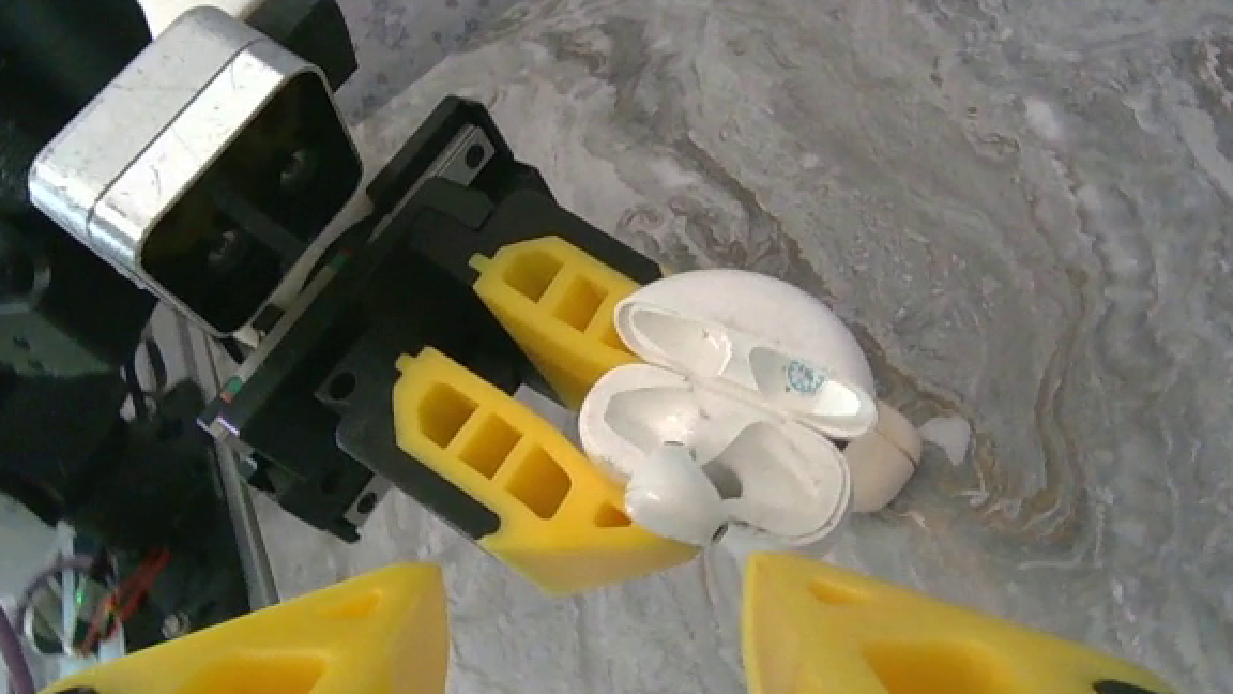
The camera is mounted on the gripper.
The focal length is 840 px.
From this photo, how wide is the earbud at pixel column 675, row 500?
Answer:
1.3cm.
How far from the camera would you say the charging case at pixel column 750, row 375 is?
Answer:
14.2cm.
